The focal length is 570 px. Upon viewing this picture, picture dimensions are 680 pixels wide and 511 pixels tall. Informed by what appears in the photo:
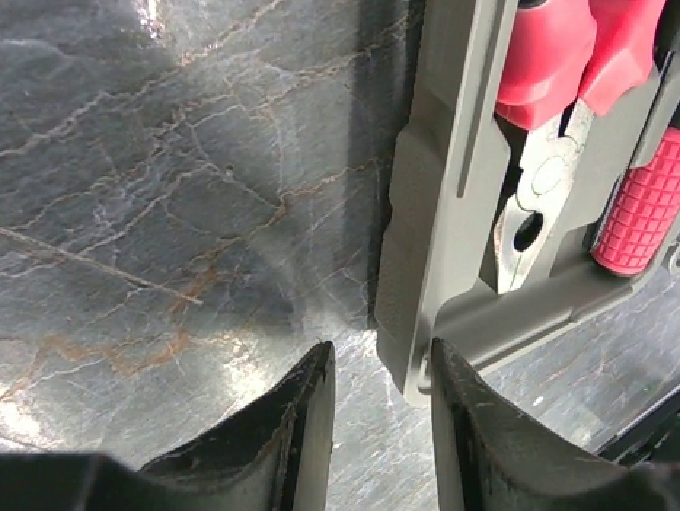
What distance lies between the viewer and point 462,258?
0.430 feet

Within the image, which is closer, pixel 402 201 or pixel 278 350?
pixel 402 201

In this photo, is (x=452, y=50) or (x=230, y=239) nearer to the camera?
(x=452, y=50)

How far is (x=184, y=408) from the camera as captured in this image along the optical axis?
0.473 ft

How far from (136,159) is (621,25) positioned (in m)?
0.100

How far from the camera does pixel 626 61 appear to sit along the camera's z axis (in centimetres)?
12.0

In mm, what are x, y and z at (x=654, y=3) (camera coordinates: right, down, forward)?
(65, -52, 115)

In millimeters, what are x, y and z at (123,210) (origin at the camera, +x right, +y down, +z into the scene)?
(-39, -8, 106)

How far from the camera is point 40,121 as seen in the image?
0.300 feet

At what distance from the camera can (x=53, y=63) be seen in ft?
0.288

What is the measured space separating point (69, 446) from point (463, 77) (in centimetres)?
11.4

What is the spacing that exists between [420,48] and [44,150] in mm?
70

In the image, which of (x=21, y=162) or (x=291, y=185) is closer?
(x=21, y=162)

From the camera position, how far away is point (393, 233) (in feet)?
0.440

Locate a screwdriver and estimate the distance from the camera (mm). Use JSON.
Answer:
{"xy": [650, 195], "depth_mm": 172}

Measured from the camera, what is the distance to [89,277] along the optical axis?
11.0 cm

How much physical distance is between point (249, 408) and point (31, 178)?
5.1 centimetres

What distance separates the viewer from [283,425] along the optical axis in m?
0.088
